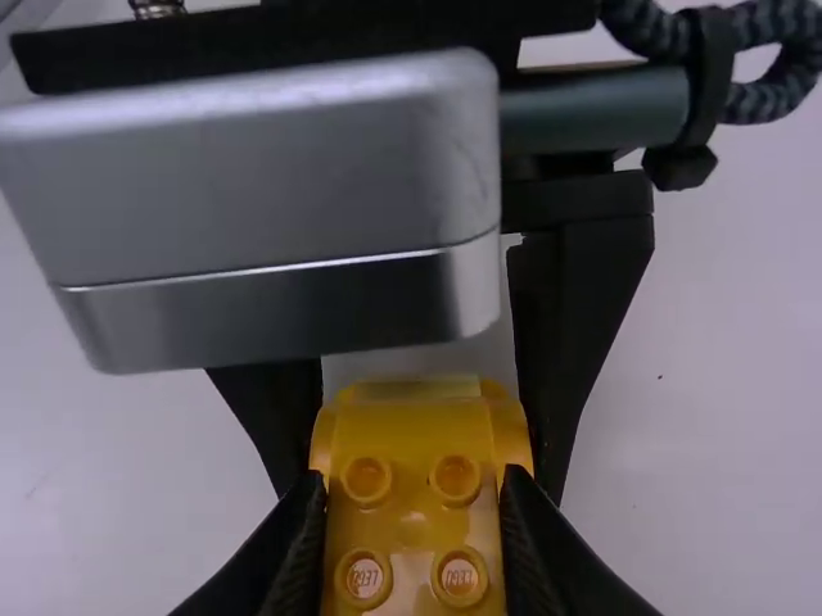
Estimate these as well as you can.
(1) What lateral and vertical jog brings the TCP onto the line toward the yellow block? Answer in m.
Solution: left 0.001 m and up 0.007 m
